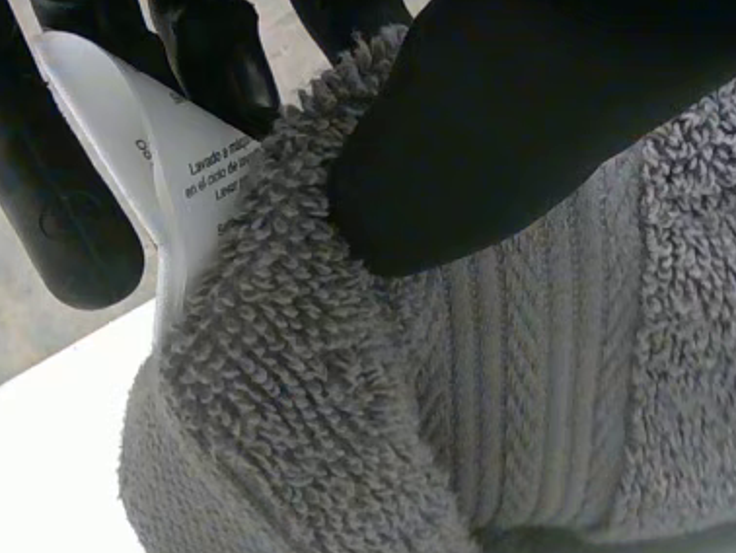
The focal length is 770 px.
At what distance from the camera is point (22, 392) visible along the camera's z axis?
0.56 m

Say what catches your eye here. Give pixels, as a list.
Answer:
- white care label (158, 154)

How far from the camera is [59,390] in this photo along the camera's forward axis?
53.0 centimetres

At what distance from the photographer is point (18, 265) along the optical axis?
0.59m

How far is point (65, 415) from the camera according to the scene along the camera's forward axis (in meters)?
0.48

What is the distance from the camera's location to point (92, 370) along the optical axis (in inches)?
20.92

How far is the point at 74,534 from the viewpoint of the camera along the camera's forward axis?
1.106ft

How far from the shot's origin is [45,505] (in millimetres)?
376

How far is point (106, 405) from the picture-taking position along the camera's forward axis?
1.514 feet
